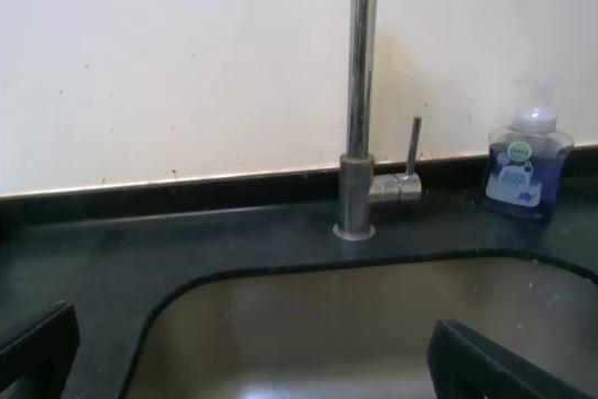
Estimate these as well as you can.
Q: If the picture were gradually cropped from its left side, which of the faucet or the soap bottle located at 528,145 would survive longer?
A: the soap bottle
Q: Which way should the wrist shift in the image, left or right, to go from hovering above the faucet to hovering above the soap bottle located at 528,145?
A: right
